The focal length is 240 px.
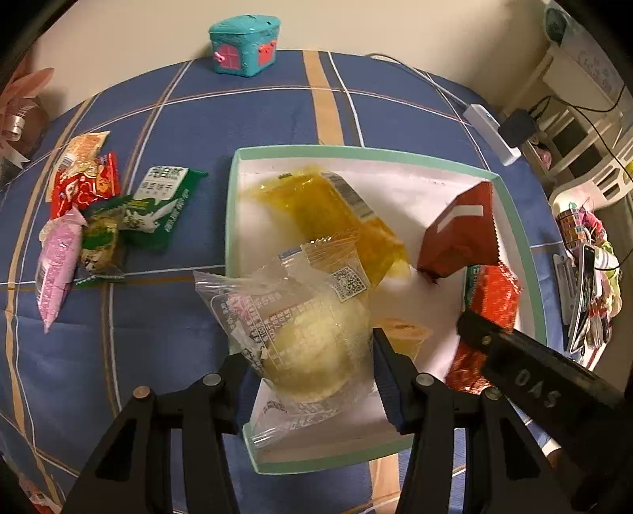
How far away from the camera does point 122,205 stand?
15.4 centimetres

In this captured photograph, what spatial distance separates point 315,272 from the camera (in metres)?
0.11

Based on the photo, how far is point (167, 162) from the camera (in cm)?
18.7

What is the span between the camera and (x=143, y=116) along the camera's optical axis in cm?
20.1

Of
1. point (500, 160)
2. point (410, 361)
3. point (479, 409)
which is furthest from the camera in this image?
point (500, 160)

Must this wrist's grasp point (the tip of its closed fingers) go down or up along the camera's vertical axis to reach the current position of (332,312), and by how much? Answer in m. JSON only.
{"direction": "up", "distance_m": 0.018}

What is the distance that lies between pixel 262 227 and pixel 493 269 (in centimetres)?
17.3

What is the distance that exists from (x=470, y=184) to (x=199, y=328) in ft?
1.03

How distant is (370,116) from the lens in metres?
0.24

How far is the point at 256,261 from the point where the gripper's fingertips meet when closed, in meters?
0.07

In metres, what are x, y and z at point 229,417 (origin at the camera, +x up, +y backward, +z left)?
(-0.045, -0.062, 0.027)

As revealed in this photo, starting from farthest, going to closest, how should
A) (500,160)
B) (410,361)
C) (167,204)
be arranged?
(500,160)
(167,204)
(410,361)

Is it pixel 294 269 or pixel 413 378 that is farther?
pixel 294 269

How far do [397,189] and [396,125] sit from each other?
0.348 ft

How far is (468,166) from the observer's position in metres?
0.20

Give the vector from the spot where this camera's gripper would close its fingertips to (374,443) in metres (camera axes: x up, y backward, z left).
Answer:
(-0.087, -0.006, -0.042)

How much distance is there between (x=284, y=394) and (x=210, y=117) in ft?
0.88

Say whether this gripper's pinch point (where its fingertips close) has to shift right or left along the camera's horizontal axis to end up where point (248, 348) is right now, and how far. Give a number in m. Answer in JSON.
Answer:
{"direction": "left", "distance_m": 0.027}

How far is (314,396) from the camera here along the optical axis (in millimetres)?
97

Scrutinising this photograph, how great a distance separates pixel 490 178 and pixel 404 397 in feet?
0.92

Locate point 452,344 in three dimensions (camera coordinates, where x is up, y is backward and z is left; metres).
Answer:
(-0.062, -0.175, -0.116)

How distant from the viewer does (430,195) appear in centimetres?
21.6

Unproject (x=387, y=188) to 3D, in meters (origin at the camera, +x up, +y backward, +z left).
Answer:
(0.076, -0.207, -0.066)

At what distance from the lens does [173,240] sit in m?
0.17

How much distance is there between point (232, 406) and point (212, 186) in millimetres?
178

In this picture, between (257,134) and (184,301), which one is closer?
(184,301)

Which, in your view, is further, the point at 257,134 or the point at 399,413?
the point at 257,134
